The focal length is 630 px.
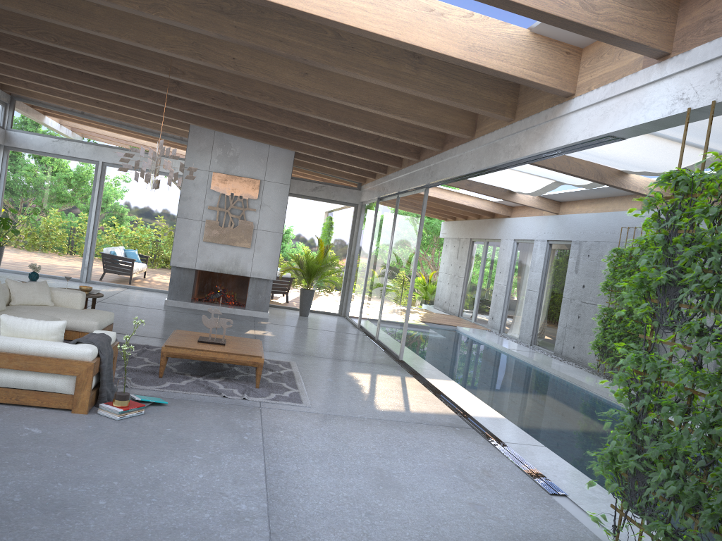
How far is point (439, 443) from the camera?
5632mm

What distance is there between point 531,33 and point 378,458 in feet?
11.8

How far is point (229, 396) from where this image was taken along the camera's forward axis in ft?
20.0

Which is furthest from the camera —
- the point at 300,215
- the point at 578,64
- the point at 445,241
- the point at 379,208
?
the point at 445,241

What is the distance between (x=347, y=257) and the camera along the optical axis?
14752 mm

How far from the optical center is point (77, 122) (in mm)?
13556

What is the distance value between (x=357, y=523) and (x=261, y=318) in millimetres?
8743

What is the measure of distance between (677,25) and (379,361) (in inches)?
255

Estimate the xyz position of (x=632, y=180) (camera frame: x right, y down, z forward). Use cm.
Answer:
(430, -142, 990)

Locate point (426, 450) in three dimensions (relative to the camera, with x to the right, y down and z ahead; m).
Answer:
(0.56, 1.55, 5.36)

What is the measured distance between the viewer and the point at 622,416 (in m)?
3.76

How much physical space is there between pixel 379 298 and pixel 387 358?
217 centimetres

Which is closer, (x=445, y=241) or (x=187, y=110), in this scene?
(x=187, y=110)

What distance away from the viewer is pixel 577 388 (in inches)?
397

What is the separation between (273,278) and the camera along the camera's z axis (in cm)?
1238

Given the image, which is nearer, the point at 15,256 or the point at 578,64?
the point at 578,64

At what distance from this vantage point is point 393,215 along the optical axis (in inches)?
459

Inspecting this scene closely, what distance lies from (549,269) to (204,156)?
7.93 m

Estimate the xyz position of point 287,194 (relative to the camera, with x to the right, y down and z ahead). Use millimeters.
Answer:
(-1452, -1494, 12325)

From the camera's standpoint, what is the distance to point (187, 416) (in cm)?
529

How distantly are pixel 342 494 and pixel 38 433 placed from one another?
2182 mm

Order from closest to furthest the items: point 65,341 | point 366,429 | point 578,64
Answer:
point 578,64, point 366,429, point 65,341

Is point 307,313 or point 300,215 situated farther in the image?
point 300,215
